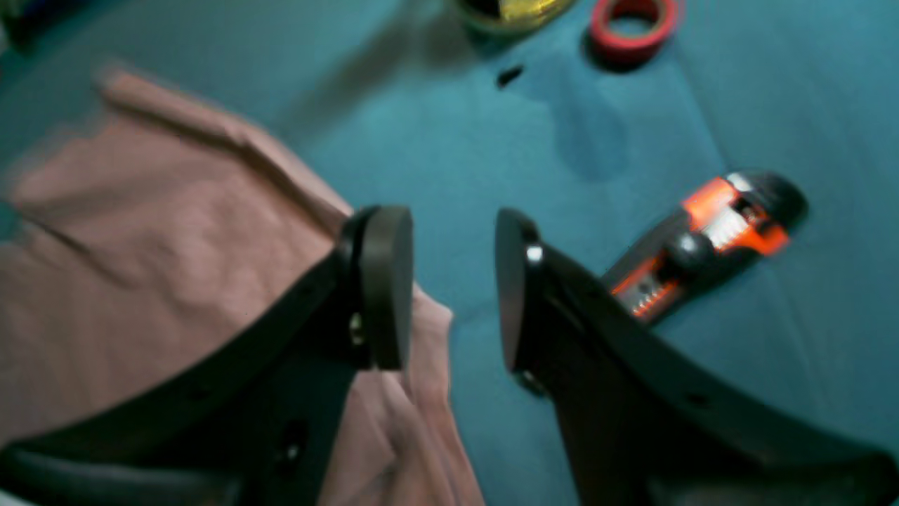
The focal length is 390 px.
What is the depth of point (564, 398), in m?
0.085
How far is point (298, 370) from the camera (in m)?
0.070
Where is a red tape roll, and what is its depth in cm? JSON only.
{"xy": [622, 50], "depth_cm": 23.1}
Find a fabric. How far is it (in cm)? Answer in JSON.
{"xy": [182, 216], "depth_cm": 28.6}
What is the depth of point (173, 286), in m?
0.273
